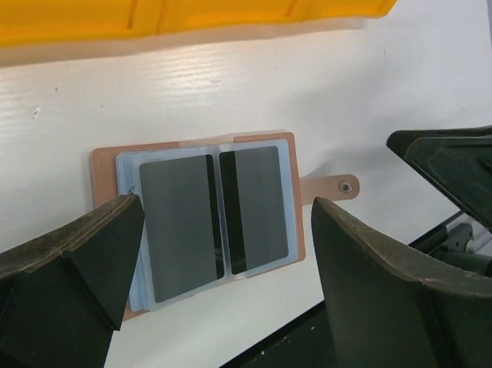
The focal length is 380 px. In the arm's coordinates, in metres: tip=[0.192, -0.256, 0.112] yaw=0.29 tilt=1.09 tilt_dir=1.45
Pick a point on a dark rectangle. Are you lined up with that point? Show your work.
Dark rectangle: at (178, 191)
Spot straight below the gripper: (127, 195)
Offset right in the image ≈ 0.030 m
Offset up in the image ≈ 0.003 m
Image right, in the arm's axes = (cos(yaw), sin(yaw)) = (cos(0.29), sin(0.29)) = (0.958, 0.286)
Image up, in the arm's axes = (-sin(yaw), cos(yaw)) = (-0.286, 0.958)
Move = offset right × image right + offset up × image up = 0.030 × (0.958, 0.286) + 0.003 × (-0.286, 0.958) = (0.028, 0.011) m
Target = tip + move = (0.192, -0.256) + (0.028, 0.011) = (0.220, -0.245) m
Length of the move = √(0.028² + 0.011²) = 0.030 m
Lined up (within 0.02 m)? 0.030 ≥ 0.02, so no
